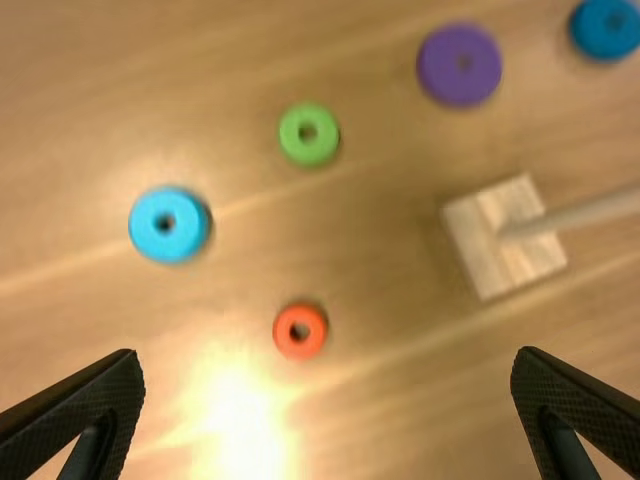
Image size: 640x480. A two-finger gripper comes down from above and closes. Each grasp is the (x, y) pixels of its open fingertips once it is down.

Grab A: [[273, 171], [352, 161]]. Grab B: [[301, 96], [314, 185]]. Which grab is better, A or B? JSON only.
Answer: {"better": "B", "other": "slips"}

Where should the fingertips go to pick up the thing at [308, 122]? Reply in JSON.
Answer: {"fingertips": [[268, 137], [349, 141]]}

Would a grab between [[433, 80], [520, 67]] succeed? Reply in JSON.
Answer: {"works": false, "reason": "finger_hits_object"}

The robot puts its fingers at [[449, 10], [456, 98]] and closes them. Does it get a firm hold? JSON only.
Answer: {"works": false, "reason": "finger_hits_object"}

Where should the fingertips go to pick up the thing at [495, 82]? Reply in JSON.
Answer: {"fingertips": [[415, 44], [496, 99]]}

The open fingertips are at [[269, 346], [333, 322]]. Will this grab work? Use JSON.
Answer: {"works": true}

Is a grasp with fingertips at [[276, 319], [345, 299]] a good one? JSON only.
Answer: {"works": false, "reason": "finger_hits_object"}

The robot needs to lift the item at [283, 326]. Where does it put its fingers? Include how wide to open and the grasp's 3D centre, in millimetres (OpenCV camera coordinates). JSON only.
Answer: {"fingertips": [[261, 327], [339, 333]], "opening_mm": 64, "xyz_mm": [-18, 76, 322]}

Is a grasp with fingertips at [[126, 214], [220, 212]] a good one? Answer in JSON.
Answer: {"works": true}

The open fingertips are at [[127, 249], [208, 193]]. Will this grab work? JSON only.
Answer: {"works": true}

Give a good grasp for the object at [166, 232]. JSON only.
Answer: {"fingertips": [[150, 270], [195, 185]]}

